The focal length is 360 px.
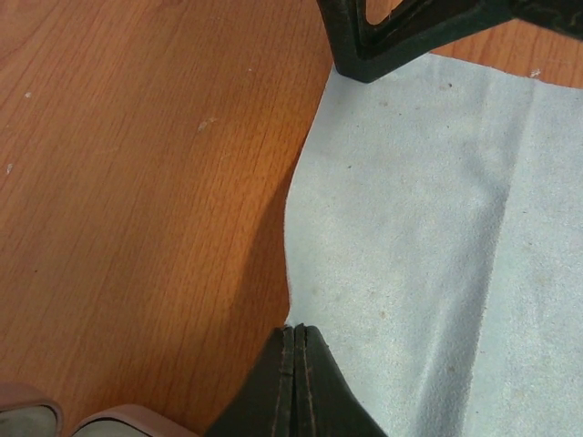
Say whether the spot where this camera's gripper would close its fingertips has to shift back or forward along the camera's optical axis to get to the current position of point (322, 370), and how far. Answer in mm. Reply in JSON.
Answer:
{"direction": "back", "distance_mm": 27}

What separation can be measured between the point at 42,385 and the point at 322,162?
0.412 feet

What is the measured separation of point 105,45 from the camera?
16.1 centimetres

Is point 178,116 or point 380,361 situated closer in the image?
point 380,361

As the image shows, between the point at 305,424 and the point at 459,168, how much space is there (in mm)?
103

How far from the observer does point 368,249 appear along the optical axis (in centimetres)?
12.4

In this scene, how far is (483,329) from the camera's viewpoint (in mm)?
113

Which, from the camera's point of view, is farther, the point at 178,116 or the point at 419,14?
the point at 178,116

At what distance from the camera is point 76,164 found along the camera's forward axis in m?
0.145

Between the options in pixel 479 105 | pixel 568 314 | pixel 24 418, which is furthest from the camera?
pixel 479 105

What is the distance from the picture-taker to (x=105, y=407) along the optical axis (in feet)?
0.384

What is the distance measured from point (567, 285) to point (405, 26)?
0.098 meters

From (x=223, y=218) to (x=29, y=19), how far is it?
0.145 meters

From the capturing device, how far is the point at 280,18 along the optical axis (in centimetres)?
15.5

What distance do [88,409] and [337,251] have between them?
99 mm

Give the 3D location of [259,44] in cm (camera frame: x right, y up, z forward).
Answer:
(-1.3, 7.5, 15.2)

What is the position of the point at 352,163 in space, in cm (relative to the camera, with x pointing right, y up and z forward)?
(2.4, 2.1, 13.3)

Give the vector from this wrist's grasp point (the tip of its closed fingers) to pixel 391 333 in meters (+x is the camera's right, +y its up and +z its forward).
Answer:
(0.033, -0.003, 0.023)

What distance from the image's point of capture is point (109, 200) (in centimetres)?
13.9

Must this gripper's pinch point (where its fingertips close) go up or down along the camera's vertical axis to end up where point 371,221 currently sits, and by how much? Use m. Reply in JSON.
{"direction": "up", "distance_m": 0.034}

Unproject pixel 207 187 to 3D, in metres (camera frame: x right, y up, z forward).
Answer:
(-0.031, 0.012, 0.136)

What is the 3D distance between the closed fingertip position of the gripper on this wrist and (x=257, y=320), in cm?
2.7

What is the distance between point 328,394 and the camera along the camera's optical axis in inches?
2.39

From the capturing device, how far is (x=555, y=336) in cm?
11.0

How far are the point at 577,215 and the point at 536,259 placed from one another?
2.1cm

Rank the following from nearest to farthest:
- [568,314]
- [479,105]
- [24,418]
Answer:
1. [24,418]
2. [568,314]
3. [479,105]

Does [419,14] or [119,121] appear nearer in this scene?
[419,14]
